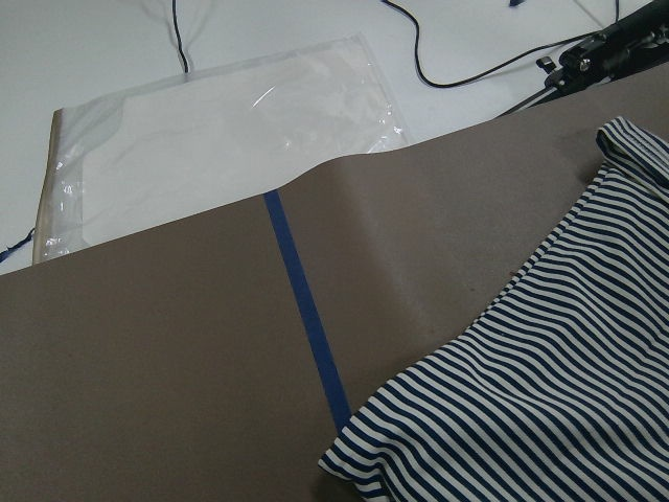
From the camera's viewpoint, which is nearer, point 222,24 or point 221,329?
point 221,329

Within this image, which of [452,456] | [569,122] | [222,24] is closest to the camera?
[452,456]

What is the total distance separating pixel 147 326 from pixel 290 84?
0.353 m

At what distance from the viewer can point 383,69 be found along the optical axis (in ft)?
1.801

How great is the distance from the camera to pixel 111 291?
310 millimetres

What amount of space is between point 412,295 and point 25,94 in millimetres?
563

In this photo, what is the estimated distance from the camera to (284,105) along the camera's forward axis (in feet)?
1.750

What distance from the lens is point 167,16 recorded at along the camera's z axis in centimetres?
64.3

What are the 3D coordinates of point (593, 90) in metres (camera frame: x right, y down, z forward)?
(0.189, -0.120, 0.355)

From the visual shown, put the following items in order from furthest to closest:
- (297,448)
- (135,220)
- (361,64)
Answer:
1. (361,64)
2. (135,220)
3. (297,448)

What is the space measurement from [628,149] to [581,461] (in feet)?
0.622

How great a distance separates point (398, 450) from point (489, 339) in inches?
3.14

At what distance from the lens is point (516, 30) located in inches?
22.11

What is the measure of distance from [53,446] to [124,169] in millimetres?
314

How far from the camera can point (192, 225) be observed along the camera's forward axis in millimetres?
330

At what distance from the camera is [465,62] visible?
0.543 m

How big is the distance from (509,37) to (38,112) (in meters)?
0.555

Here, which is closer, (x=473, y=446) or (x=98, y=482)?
(x=473, y=446)

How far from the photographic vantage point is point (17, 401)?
0.918 ft

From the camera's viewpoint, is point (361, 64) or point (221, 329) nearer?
point (221, 329)

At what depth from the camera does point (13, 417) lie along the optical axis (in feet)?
0.902

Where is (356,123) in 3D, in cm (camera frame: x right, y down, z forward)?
(2.3, -13.6, 50.9)

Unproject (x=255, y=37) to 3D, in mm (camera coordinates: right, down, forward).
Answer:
(-98, -268, 601)
